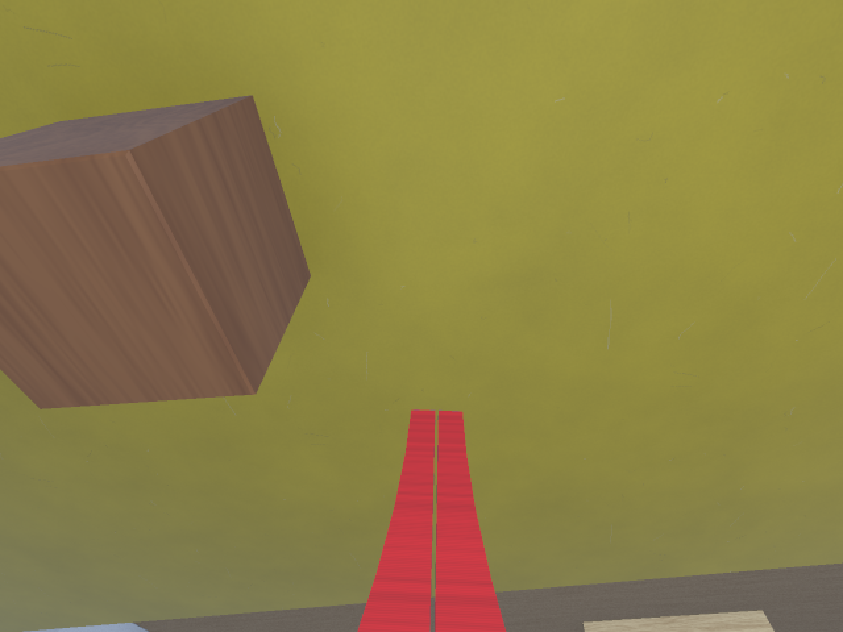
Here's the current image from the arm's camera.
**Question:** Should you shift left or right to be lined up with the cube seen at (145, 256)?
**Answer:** Left.

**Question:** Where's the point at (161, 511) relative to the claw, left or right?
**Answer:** Left.

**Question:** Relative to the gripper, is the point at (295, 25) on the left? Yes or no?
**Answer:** Yes.

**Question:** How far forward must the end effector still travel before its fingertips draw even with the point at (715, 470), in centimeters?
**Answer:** 4.9 centimeters.

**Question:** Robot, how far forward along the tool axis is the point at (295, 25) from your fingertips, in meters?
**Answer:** 0.040 meters.

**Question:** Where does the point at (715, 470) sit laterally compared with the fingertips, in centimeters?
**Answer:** 14.3 centimeters right.

